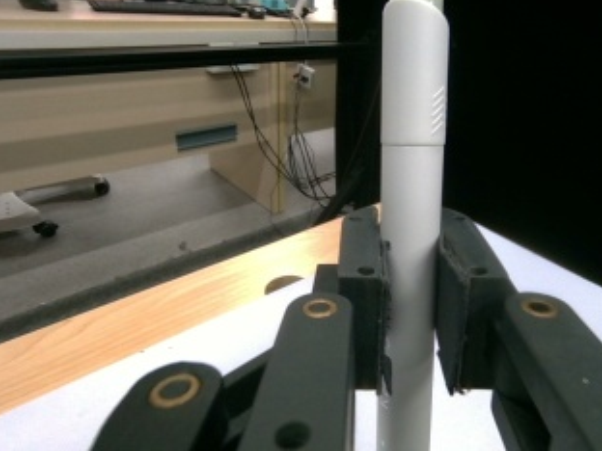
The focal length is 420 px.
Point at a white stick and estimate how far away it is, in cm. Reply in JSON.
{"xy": [413, 22], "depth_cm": 8.2}
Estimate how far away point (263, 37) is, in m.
1.369
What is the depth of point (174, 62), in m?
0.914
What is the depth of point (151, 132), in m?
1.266
